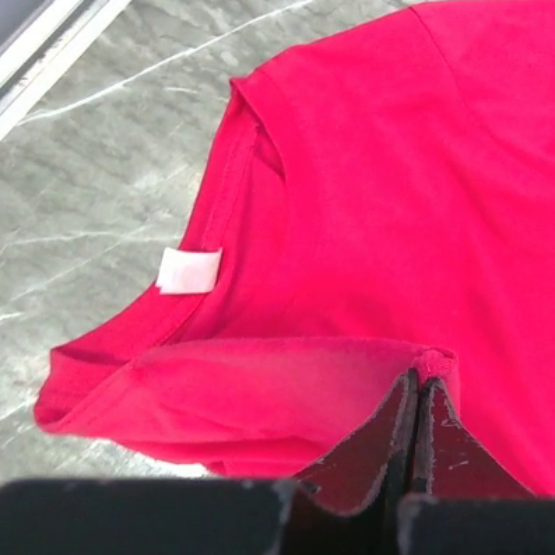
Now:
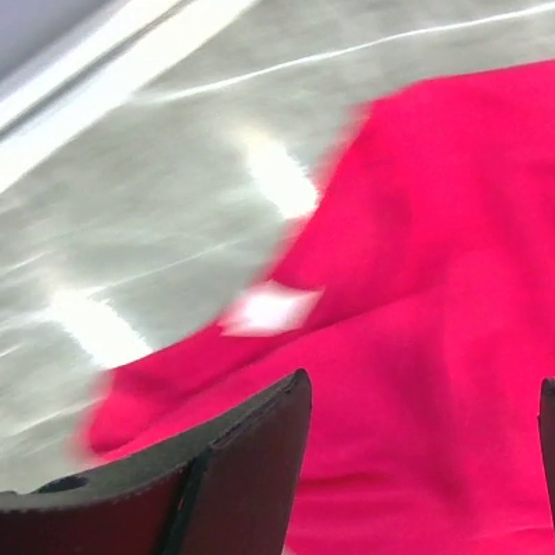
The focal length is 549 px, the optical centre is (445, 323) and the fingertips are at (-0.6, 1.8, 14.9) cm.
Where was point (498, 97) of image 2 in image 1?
[356, 52]
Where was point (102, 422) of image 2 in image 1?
[46, 398]
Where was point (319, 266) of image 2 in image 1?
[223, 228]
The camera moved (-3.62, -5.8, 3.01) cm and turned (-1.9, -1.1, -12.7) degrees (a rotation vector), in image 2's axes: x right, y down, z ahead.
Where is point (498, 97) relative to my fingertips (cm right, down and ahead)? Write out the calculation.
Match in image 1: (356, 52)
Lens distortion: small
With the camera's turn undone = (356, 52) rotated by (1.9, 1.1, 12.7) degrees = (430, 18)
Shift in y = 18 - 97 = -79 px
Pixels from centre = 18 - 323 = -305 px
Depth = (focal length × move down - pixels from centre × move ahead) / shift = (549 × (-5.8) - (-305) × 3.01) / (-79) = (-3184.2 - (-918.05)) / (-79) = -2266.15 / (-79) = 28.7 cm
Right of the camera = (x - centre x) × depth / focal length = (498 - 445) × 28.7 / 549 = 2.8 cm
Down from the camera = (y - centre y) × depth / focal length = (97 - 323) × 28.7 / 549 = -11.8 cm
From the fingertips = (right, down, depth) - fingertips = (2.8, -11.8, 28.7) - (-0.6, 1.8, 14.9) = (3.4, -13.6, 13.8) cm
Between the fingers? no
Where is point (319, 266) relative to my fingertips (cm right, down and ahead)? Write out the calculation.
Match in image 1: (223, 228)
Lens distortion: small
With the camera's turn undone = (223, 228) rotated by (1.9, 1.1, 12.7) degrees = (262, 165)
Shift in y = 165 - 266 = -101 px
Pixels from centre = 165 - 323 = -158 px
Depth = (focal length × move down - pixels from centre × move ahead) / shift = (549 × (-5.8) - (-158) × 3.01) / (-101) = (-3184.2 - (-475.58)) / (-101) = -2708.62 / (-101) = 26.8 cm
Right of the camera = (x - centre x) × depth / focal length = (319 - 445) × 26.8 / 549 = -6.2 cm
Down from the camera = (y - centre y) × depth / focal length = (266 - 323) × 26.8 / 549 = -2.8 cm
From the fingertips = (right, down, depth) - fingertips = (-6.2, -2.8, 26.8) - (-0.6, 1.8, 14.9) = (-5.6, -4.6, 11.9) cm
Between the fingers? no
